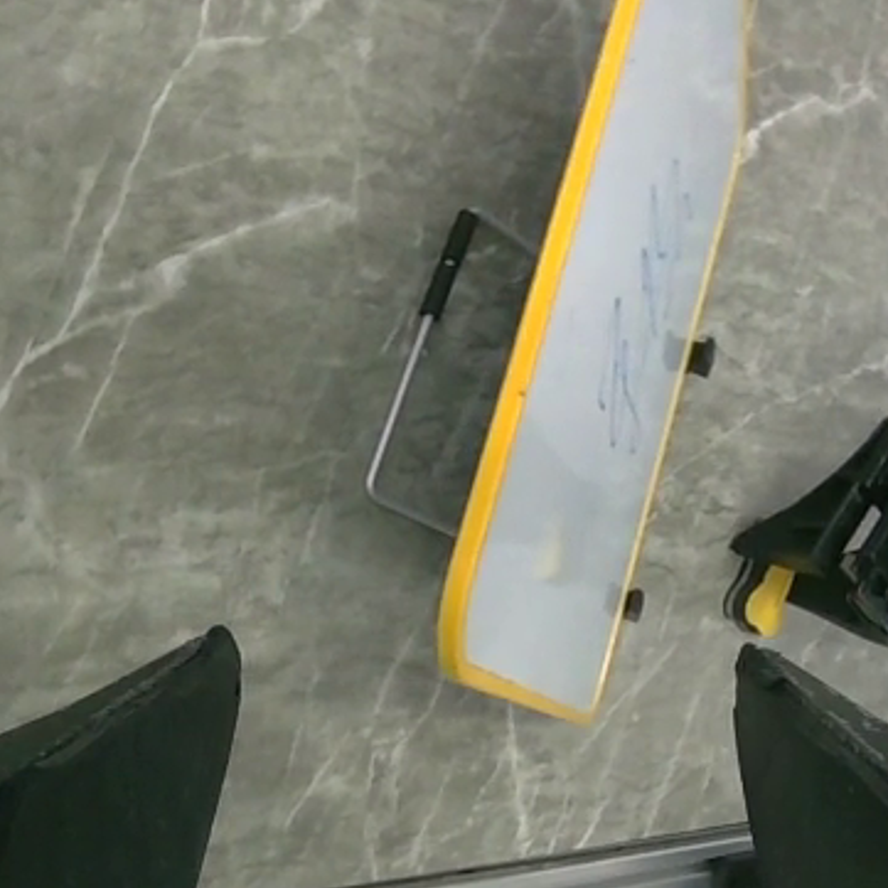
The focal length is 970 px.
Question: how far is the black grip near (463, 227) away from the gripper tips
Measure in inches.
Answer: Approx. 14.1 in.

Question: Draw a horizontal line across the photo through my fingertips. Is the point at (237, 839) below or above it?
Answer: Below.

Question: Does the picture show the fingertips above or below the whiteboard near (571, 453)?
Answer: Below.

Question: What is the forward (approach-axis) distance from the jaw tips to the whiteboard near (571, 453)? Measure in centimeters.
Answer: Approx. 14.7 cm.

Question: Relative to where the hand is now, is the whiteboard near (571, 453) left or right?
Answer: Right.

